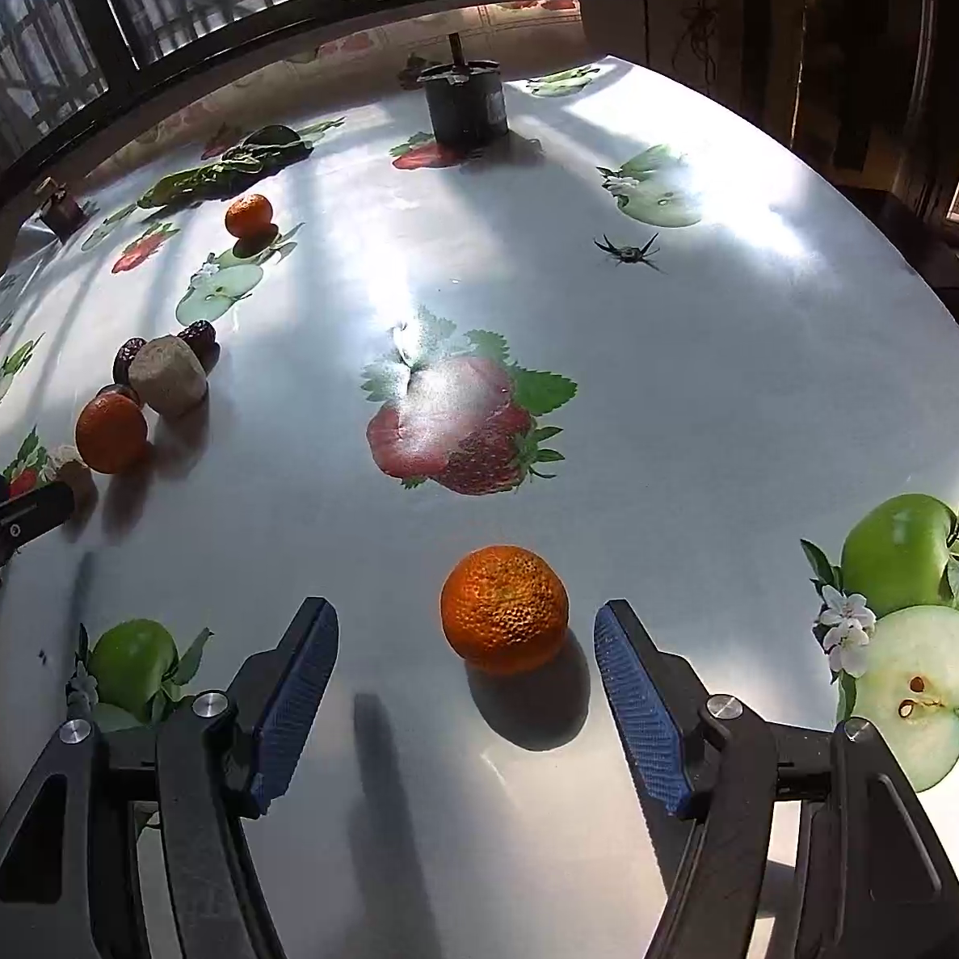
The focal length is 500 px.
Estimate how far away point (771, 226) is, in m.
0.18
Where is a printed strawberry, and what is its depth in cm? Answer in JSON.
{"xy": [136, 252], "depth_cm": 33.0}
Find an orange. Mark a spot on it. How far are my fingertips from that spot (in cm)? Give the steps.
Where the fingertips would meet: at (467, 613), depth ≈ 12.9 cm
Orange: at (504, 605), depth ≈ 10.6 cm
Forward = object depth − fingertip depth = 10.6 − 12.9 = -2.3 cm
Right of the fingertips ≈ 0.8 cm
Down from the fingertips ≈ -0.8 cm
Straight-line distance = √(forward² + right² + down²) = √((-2.3)² + 0.8² + (-0.8)²) = 2.6 cm
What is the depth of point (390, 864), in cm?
9.9
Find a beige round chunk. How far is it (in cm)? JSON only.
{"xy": [168, 376], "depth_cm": 18.0}
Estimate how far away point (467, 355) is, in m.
0.18
